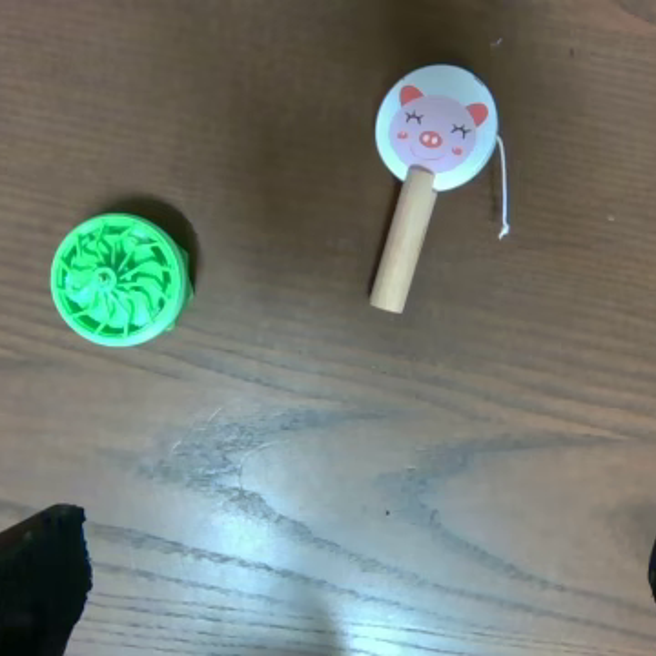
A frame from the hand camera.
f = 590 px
In the camera's frame, what displacement brings the wooden handle at column 416, row 199 to where the white face disc at column 436, row 128 is? Give left/right, up/down and forward/back.
A) right by 0.8 cm; down by 2.8 cm; back by 0.1 cm
B) right by 0.8 cm; up by 2.8 cm; back by 0.1 cm
B) right by 0.8 cm; up by 2.8 cm; back by 0.1 cm
Is the green toy too big across to fit between gripper fingers set to 3.3 cm?
A) Yes
B) No
A) Yes
Which direction, right or left, would a robot push the wooden handle to get it to the green toy?
A) right
B) left
B) left
Does the white face disc have a width smaller than 3 cm?
A) No
B) Yes
A) No
Direction in the image for moving the green toy to the white face disc? Pick up or down.
A) down
B) up
B) up
